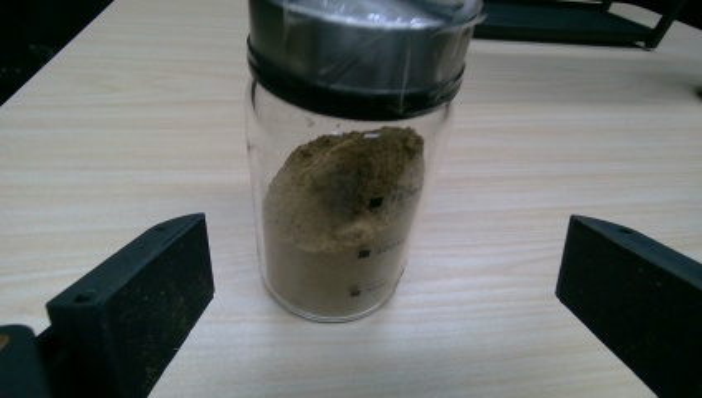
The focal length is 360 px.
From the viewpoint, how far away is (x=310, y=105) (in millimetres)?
120

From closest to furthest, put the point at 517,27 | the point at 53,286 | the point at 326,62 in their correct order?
the point at 326,62
the point at 53,286
the point at 517,27

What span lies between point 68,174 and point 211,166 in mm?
92

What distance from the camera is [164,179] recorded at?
25.1 centimetres

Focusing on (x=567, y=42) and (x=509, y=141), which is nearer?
(x=509, y=141)

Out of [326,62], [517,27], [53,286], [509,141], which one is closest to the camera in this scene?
[326,62]

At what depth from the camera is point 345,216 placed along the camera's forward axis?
143 millimetres

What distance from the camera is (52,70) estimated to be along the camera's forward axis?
34.8 cm

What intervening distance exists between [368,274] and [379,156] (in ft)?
0.21

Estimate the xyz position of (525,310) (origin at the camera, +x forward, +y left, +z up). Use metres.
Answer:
(0.205, -0.100, -0.064)

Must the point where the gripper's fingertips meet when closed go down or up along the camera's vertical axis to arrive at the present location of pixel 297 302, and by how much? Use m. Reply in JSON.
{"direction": "down", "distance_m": 0.045}

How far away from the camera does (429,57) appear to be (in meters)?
0.11

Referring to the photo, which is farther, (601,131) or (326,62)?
(601,131)

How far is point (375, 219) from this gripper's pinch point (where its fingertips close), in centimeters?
3.2

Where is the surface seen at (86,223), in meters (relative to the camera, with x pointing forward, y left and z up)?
(0.216, 0.160, -0.014)

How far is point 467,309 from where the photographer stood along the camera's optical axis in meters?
0.20

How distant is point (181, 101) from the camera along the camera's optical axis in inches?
12.76

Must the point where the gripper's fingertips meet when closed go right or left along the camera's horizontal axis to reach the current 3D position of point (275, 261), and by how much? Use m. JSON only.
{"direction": "left", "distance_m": 0.046}

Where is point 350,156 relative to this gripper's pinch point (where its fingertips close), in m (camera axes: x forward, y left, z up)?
(0.013, 0.010, 0.023)

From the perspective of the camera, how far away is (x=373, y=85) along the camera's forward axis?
0.11 meters

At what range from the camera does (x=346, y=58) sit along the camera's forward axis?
108mm

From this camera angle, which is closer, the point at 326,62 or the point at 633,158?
the point at 326,62

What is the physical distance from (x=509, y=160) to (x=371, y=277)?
203mm

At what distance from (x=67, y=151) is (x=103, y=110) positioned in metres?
0.06

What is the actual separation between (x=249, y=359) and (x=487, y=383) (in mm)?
115

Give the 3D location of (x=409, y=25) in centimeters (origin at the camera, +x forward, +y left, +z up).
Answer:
(10.4, -1.7, 5.0)

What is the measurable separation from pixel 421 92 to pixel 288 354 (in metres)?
0.13
